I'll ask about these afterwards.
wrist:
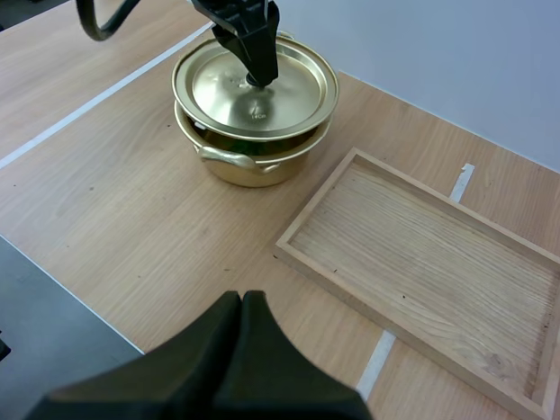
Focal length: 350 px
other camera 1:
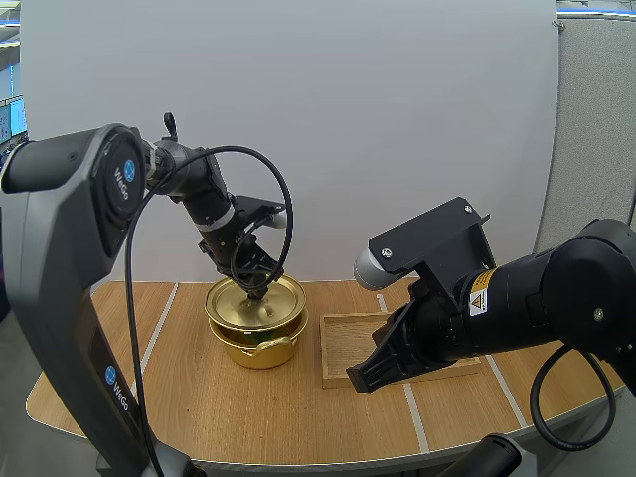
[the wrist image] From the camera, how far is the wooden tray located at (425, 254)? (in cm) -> The wooden tray located at (425, 254) sits 35.6cm from the camera.
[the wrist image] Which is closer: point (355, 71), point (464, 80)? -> Point (355, 71) and point (464, 80) differ in depth, and the closer of them is point (464, 80).
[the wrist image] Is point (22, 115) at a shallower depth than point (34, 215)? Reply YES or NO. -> NO
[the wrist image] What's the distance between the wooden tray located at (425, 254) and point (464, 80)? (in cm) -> Taking depth into account, the wooden tray located at (425, 254) and point (464, 80) are 23.5cm apart.
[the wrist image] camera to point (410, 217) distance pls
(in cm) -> Point (410, 217) is at a depth of 38.0cm.
